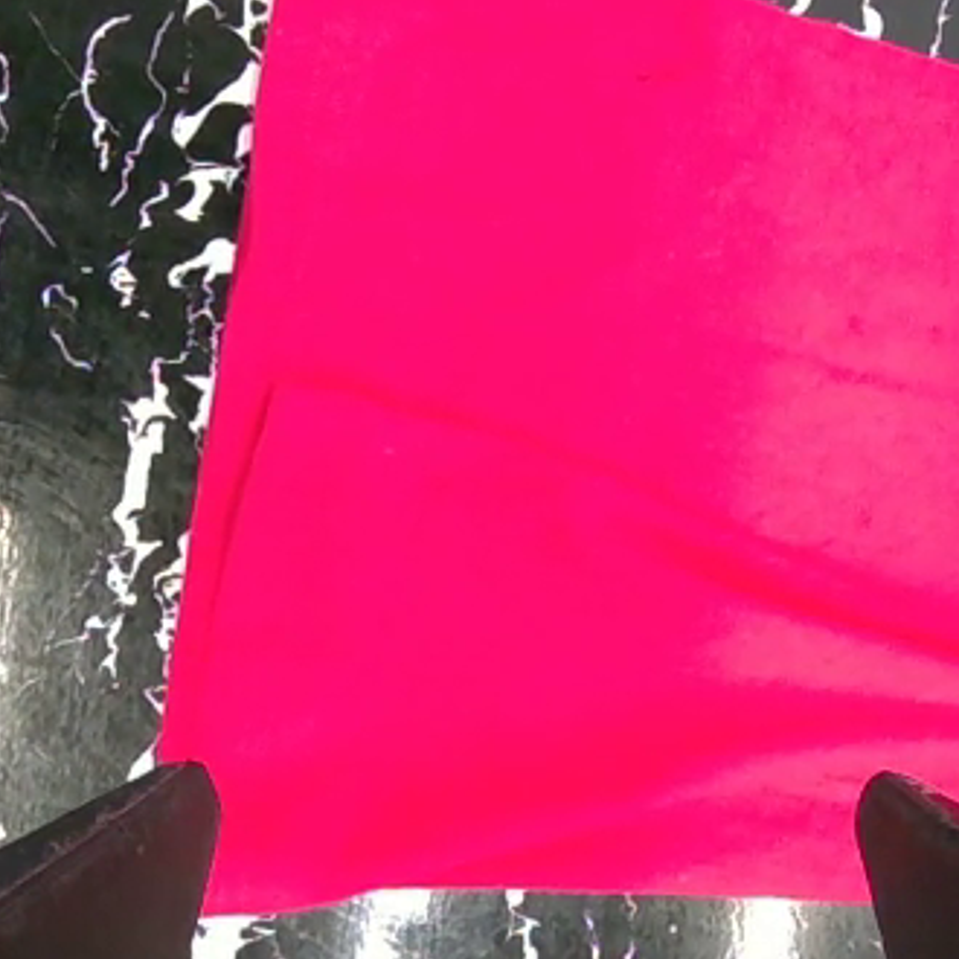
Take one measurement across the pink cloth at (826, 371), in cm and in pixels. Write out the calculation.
Physical size ≈ 27.9 cm
Edges: (818, 897), (832, 29)
Size in the image = √((832 − 818)² + (897 − 29)²) = 868 px
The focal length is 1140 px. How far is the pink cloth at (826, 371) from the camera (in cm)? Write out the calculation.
Depth = focal length × physical size / size in the image = 1140 × 27.9 / 868 = 36.6 cm
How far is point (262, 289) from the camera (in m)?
0.308
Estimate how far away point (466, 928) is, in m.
0.347
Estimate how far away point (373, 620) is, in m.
0.323
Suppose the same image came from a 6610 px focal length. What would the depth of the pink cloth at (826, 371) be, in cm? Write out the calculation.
Depth = focal length × physical size / size in the image = 6610 × 27.9 / 868 = 212.5 cm
